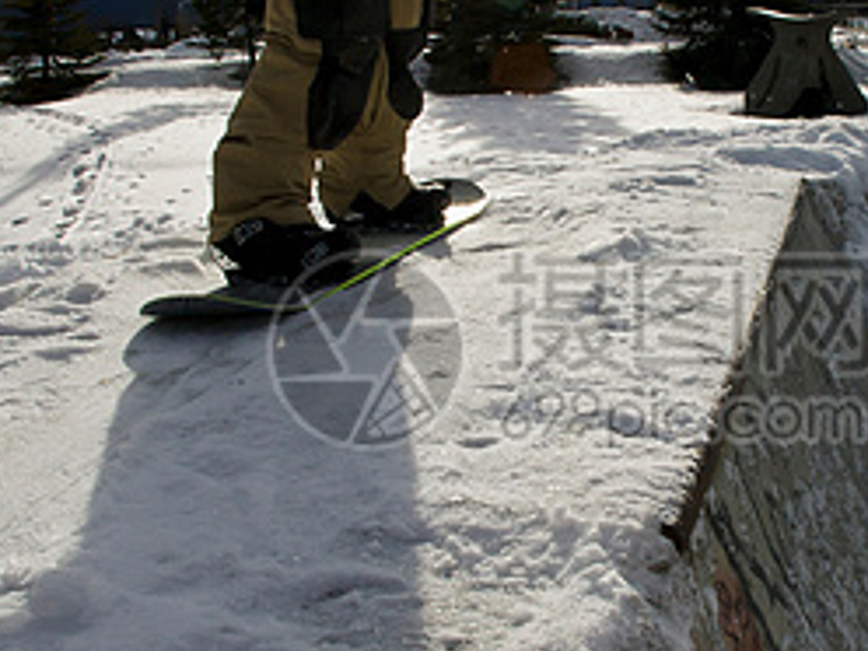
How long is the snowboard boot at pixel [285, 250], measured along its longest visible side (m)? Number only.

0.30

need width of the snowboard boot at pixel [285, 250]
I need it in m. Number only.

0.14

